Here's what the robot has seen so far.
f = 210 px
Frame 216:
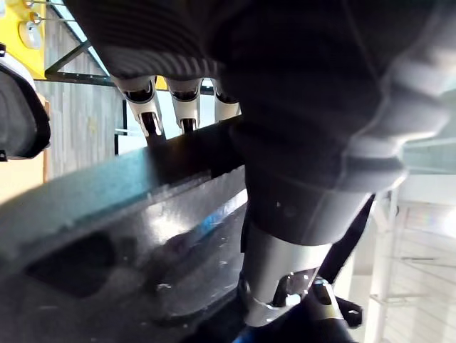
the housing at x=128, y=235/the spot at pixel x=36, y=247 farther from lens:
The housing at x=128, y=235
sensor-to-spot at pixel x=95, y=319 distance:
0.101 m
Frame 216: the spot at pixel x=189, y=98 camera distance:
0.140 m
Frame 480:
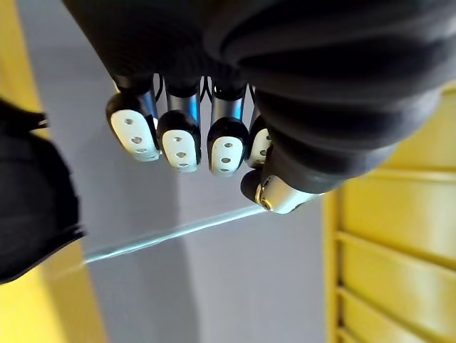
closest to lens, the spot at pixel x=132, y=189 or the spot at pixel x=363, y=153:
The spot at pixel x=363, y=153
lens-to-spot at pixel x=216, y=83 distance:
0.107 m
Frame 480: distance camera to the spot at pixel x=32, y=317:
0.225 m
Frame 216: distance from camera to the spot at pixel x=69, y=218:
0.070 m
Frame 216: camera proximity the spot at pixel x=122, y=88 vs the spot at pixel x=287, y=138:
The spot at pixel x=287, y=138
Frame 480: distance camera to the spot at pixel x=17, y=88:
0.271 m
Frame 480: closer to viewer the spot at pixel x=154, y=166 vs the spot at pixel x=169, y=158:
The spot at pixel x=169, y=158
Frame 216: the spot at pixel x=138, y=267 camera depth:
0.103 m
